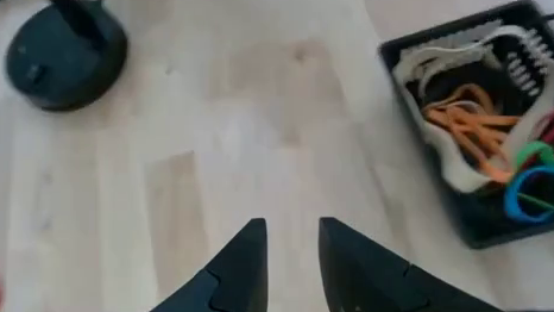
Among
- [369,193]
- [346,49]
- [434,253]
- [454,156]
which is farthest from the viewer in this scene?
[346,49]

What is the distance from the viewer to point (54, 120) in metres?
0.376

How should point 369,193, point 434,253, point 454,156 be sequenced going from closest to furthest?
point 454,156 < point 434,253 < point 369,193

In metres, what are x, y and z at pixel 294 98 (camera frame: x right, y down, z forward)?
(0.015, -0.051, 0.343)

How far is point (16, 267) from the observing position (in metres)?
0.321

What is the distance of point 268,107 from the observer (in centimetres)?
34.3

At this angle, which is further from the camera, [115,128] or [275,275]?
[115,128]

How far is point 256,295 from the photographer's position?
70mm

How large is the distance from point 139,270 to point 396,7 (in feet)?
1.062

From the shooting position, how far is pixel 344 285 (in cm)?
8.4

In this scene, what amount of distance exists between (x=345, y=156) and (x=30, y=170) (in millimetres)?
297

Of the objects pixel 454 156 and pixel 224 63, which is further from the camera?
pixel 224 63

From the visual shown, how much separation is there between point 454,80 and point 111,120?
0.304 metres

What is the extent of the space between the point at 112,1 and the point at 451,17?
13.93 inches

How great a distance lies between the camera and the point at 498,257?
0.269m

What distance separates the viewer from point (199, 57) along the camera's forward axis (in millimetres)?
378

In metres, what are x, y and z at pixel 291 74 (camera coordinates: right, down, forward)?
(0.013, -0.074, 0.353)

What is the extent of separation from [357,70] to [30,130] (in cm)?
32.6

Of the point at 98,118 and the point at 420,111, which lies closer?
the point at 420,111

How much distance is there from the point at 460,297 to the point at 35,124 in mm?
423

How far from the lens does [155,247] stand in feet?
1.013

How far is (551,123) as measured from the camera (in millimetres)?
256

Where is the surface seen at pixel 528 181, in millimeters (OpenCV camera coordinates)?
(160, 16, 254)
